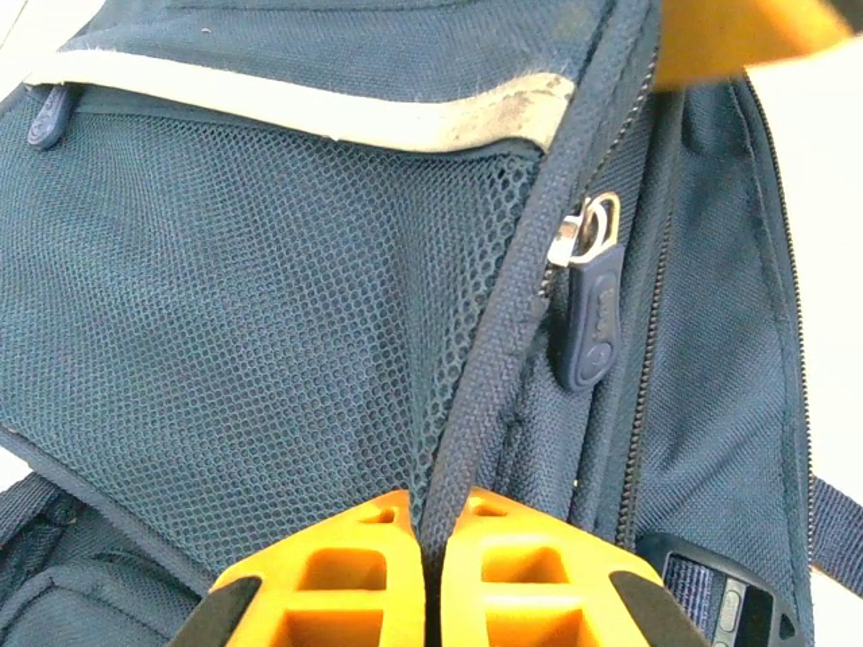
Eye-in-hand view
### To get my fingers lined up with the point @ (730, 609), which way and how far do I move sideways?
right 78 millimeters

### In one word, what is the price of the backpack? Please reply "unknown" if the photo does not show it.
Unknown

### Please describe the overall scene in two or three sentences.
A dark blue fabric bag with a mesh panel, a pale trim strip and several zippers fills most of the view against a pale background. Two orange gripper fingers appear at the bottom, on either side of a fabric edge of the bag. A blurry orange shape is also visible at the upper right.

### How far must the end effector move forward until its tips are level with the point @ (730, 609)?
~20 millimeters

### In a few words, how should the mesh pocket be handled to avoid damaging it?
Gently, without snagging the mesh.

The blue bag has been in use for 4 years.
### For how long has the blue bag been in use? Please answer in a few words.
For 4 years.

